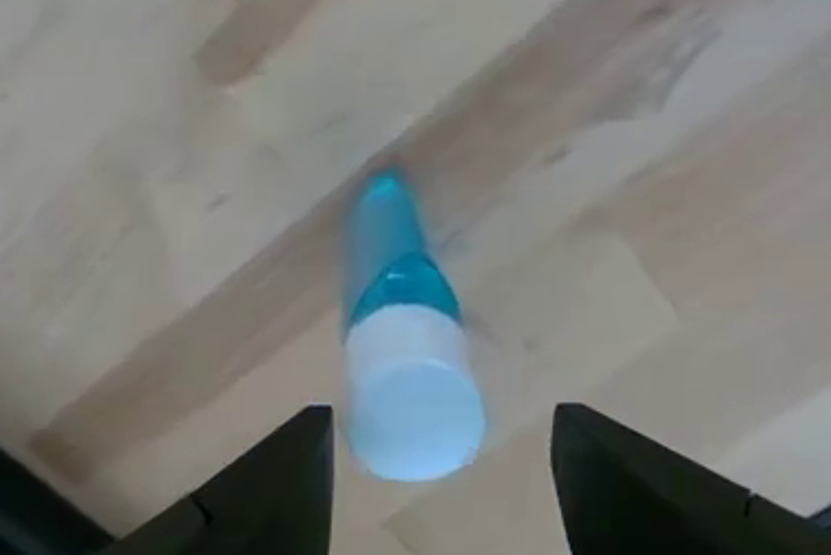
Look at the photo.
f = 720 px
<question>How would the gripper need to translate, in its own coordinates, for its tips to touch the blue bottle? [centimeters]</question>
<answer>0.4 cm left; 1.0 cm up; 0.1 cm back</answer>
